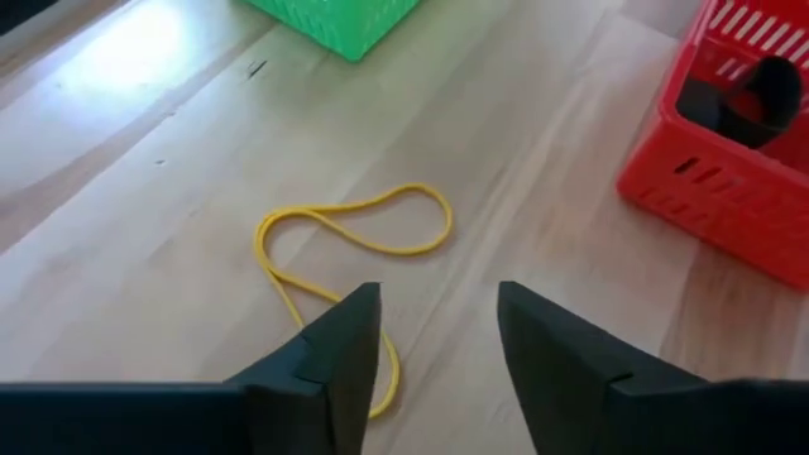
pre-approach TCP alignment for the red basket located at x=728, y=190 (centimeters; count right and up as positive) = [+10, +2]
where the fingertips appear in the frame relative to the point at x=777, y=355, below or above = above
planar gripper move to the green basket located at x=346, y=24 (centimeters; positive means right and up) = [-4, +8]
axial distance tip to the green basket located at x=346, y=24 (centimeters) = 9
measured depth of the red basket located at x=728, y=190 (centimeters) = 13
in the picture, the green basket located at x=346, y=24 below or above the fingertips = above
